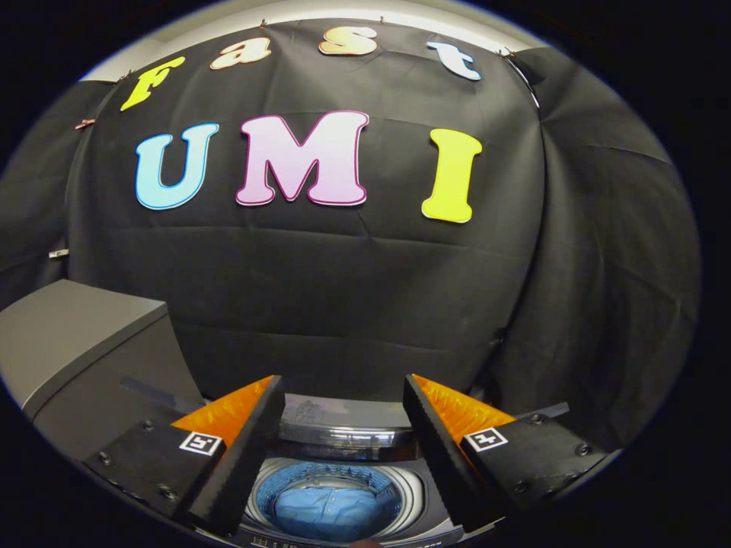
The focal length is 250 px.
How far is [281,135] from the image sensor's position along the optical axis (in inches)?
17.79

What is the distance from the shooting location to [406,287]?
1.876 feet

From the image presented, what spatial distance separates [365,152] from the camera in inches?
18.88

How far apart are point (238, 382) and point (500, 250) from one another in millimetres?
890

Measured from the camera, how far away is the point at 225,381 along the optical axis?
635mm

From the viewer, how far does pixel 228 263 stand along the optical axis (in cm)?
53.2

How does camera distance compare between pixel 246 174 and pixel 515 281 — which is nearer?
pixel 246 174

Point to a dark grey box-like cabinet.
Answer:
(72, 336)

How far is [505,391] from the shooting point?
609 millimetres

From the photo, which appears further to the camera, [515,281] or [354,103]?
[515,281]

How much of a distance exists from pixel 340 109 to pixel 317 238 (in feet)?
1.202

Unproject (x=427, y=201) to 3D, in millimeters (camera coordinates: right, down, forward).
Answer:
(142, -187, 520)

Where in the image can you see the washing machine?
[338,450]

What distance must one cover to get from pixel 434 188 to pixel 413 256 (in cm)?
18.9

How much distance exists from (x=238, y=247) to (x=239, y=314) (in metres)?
0.202

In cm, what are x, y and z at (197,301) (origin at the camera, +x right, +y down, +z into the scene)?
(-45.8, 8.7, 55.4)

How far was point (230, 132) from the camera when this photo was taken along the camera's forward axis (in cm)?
43.4

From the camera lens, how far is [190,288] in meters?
0.542
